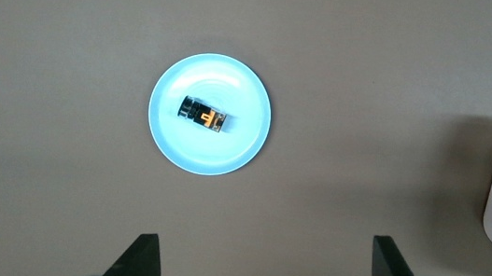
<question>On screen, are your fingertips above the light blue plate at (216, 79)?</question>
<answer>No.</answer>
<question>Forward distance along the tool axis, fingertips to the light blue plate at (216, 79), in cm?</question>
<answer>41 centimeters.</answer>
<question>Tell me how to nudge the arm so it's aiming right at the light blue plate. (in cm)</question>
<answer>Left 10 centimeters, then up 9 centimeters.</answer>
